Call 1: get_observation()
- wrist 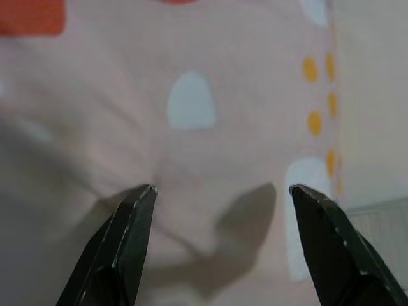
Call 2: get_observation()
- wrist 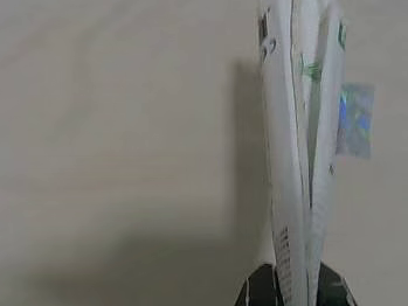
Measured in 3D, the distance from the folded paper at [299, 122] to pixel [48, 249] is 10.8 cm.
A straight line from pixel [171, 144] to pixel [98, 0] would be 7.3 cm long.
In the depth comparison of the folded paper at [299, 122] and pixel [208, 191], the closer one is the folded paper at [299, 122].
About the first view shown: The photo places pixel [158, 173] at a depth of 10.8 cm.
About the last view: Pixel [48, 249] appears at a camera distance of 17.0 cm.
